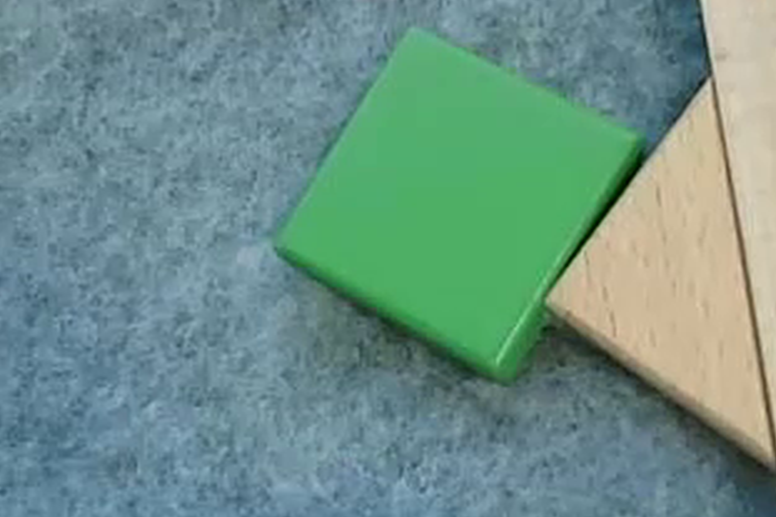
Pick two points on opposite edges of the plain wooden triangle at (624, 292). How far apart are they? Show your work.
Actual size ~ 2.4 cm
Endpoints: (547, 305), (742, 273)
Size in pixels = sqrt((742 - 547)**2 + (305 - 273)**2) = 198 px
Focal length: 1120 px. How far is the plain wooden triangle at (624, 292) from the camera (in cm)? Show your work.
Distance from the camera = focal length * actual size / size in pixels = 1120 * 2.4 / 198 = 13.6 cm
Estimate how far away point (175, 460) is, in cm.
16.1
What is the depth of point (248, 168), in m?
0.166
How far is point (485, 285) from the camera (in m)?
0.142
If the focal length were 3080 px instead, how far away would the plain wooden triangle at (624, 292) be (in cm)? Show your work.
Distance from the camera = focal length * actual size / size in pixels = 3080 * 2.4 / 198 = 37.3 cm
